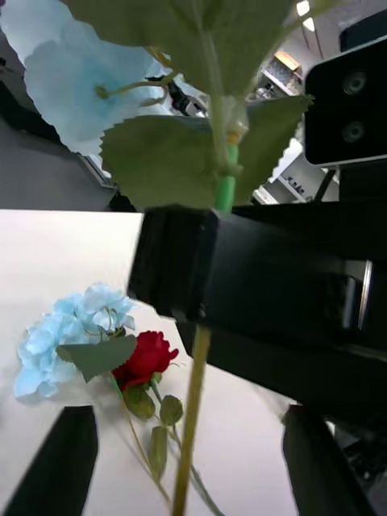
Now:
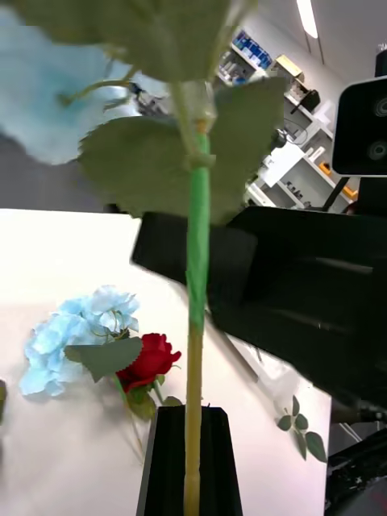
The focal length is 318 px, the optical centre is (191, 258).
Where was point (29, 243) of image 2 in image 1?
[22, 243]
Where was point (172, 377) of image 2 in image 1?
[170, 375]
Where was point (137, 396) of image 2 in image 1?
[134, 395]
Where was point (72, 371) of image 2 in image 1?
[66, 371]
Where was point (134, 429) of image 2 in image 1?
[132, 428]
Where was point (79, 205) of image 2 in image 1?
[79, 206]
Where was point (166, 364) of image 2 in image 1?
[163, 362]
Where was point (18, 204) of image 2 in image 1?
[17, 207]
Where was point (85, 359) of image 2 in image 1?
[75, 358]
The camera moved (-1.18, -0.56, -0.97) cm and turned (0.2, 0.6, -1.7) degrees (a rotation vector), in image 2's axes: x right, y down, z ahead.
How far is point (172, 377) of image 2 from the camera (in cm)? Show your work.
Same point in image 1: (170, 375)
Lens distortion: small
With the camera's turn undone = (170, 375) rotated by (-0.2, -0.6, 1.7) degrees = (163, 376)
Parallax in x = 163 − 172 = -9 px, too small to triangulate
Estimated depth ≈ 52.2 cm
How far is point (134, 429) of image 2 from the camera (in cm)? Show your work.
Same point in image 1: (132, 428)
Lens distortion: small
With the camera's turn undone = (132, 428) rotated by (-0.2, -0.6, 1.7) degrees = (123, 428)
Parallax in x = 123 − 134 = -11 px
Pixels from centre = 123 − 191 = -68 px
Depth = (focal length × move right − pixels from centre × move ahead) / parallax = (318 × (-1.18) − (-68) × (-0.97)) / (-11) = (-375.24 − 65.96) / (-11) = -441.2 / (-11) = 40.1 cm
